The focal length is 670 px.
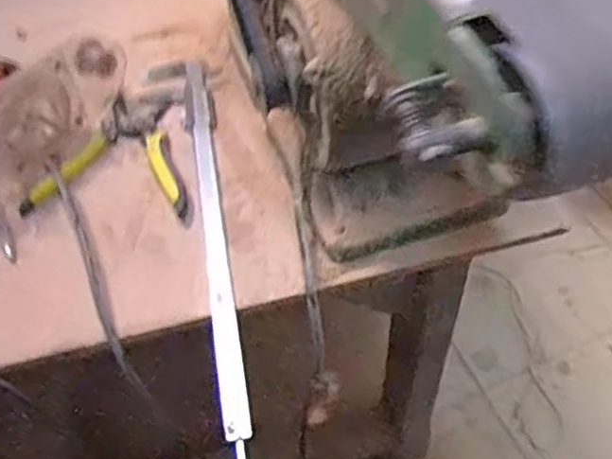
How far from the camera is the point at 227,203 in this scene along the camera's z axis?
55.3 centimetres

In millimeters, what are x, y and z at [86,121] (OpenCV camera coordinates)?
(-199, -98, 608)

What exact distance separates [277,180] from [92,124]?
0.183m

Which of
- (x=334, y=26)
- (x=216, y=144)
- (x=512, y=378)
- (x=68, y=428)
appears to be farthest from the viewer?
(x=512, y=378)

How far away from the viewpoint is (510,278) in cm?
133.8

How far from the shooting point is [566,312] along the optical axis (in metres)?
1.289

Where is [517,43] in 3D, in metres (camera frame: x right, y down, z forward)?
(0.078, -0.068, 0.249)

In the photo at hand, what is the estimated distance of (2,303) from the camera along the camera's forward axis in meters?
0.523

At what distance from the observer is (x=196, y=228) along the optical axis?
543 millimetres

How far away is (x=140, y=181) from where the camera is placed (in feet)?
1.866

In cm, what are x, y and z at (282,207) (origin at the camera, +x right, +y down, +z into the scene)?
(-2.0, -1.8, 55.5)

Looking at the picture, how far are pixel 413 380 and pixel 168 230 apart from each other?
0.441 meters

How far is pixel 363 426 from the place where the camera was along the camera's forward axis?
853 millimetres

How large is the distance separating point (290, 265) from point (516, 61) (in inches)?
11.96

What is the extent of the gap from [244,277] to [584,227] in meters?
1.053

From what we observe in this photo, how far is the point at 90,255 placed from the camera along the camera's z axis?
1.741 feet

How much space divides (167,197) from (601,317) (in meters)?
0.994

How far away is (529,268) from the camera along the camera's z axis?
4.442 ft

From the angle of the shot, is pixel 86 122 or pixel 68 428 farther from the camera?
pixel 86 122

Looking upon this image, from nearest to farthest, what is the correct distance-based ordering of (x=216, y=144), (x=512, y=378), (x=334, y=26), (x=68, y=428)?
1. (x=334, y=26)
2. (x=68, y=428)
3. (x=216, y=144)
4. (x=512, y=378)

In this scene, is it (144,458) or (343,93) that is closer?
(343,93)

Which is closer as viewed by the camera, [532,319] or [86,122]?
[86,122]

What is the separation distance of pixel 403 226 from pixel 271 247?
104 millimetres
